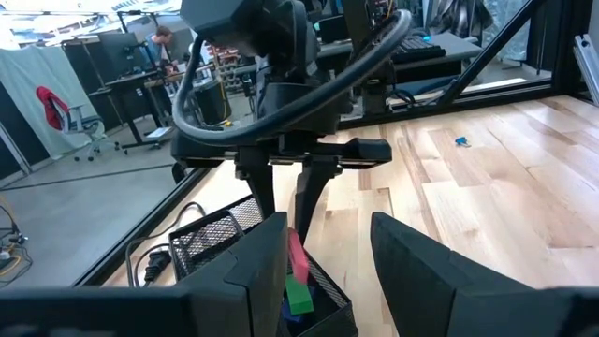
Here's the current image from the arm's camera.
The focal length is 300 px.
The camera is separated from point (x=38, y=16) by 138.7 in.
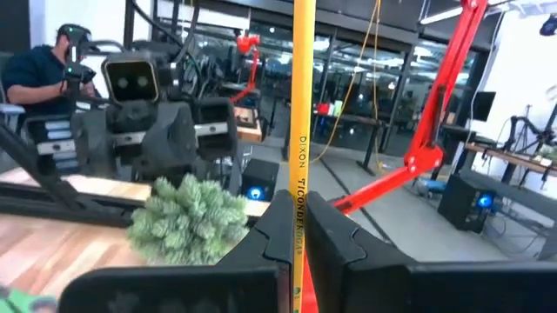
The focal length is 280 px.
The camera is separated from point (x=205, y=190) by 14.0 in.
